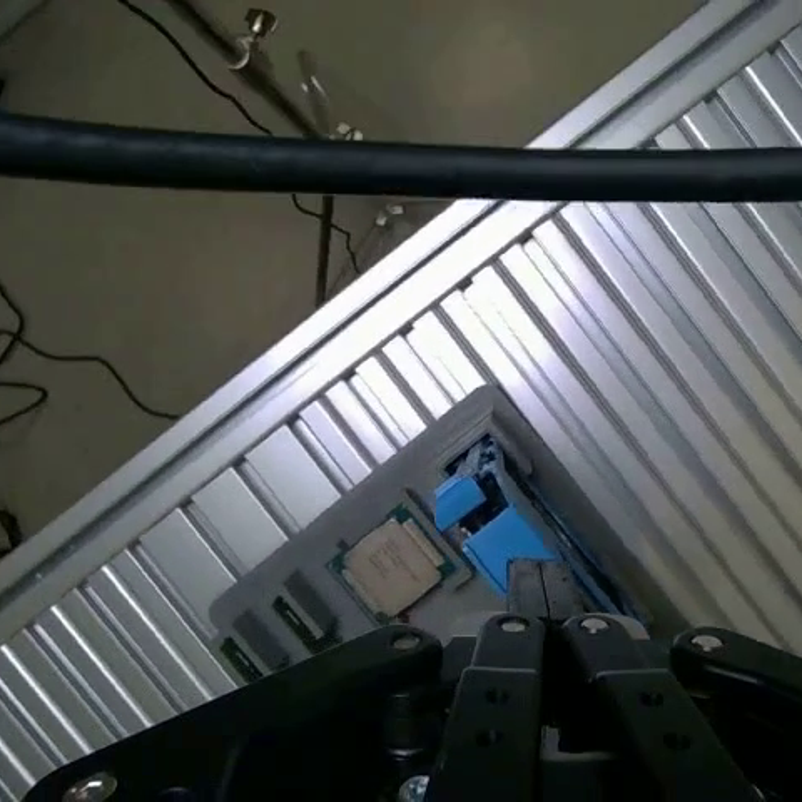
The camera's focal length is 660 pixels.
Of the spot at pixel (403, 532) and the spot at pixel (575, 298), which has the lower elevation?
the spot at pixel (575, 298)
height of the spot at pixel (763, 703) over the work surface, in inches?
around 10.1 inches
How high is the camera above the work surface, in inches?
around 13.9 inches
